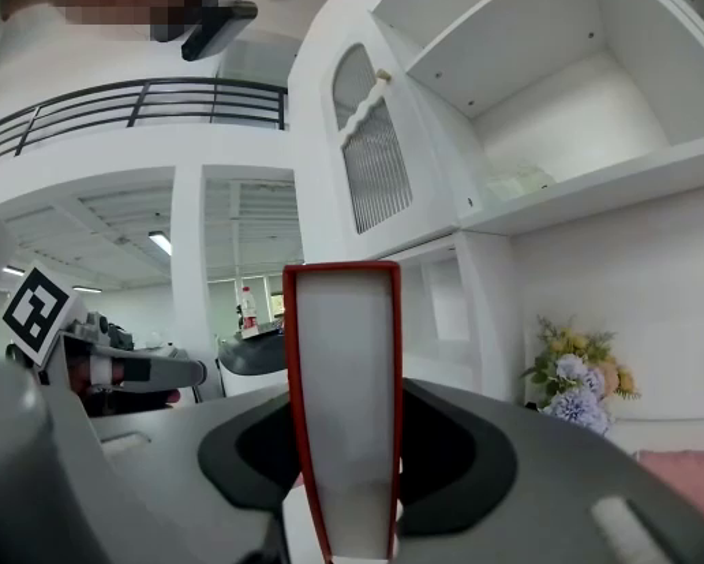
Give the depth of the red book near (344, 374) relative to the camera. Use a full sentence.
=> The camera is separated from the red book near (344, 374) by 6.6 cm.
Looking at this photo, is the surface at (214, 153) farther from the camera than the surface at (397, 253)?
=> Yes.
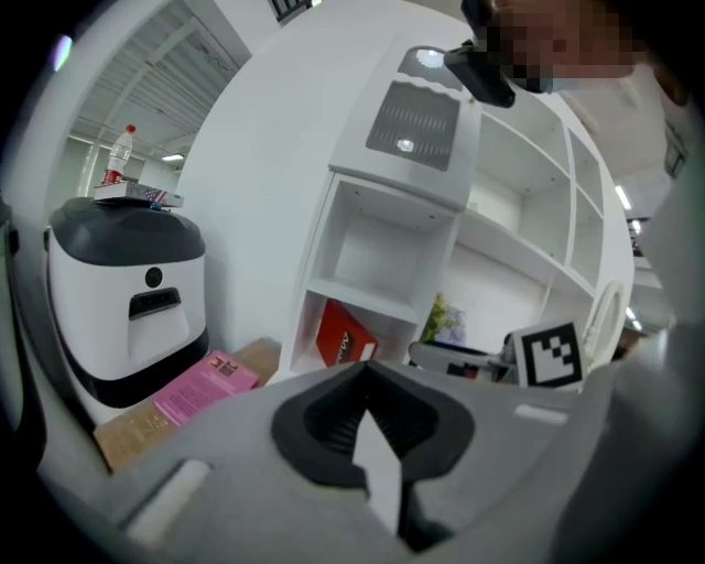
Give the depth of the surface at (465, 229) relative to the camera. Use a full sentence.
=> The camera is separated from the surface at (465, 229) by 38.5 cm.
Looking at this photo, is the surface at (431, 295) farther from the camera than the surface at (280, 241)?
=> No.
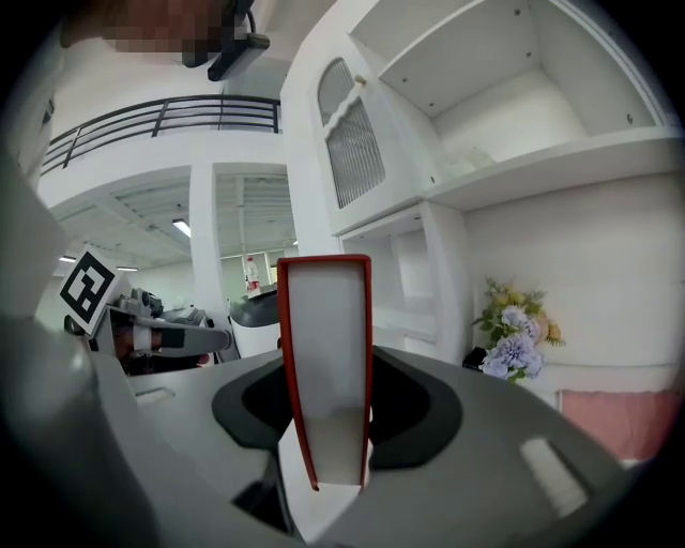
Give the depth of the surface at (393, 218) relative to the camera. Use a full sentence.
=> The camera is separated from the surface at (393, 218) by 31.3 cm.
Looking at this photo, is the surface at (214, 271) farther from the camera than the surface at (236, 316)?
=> Yes.
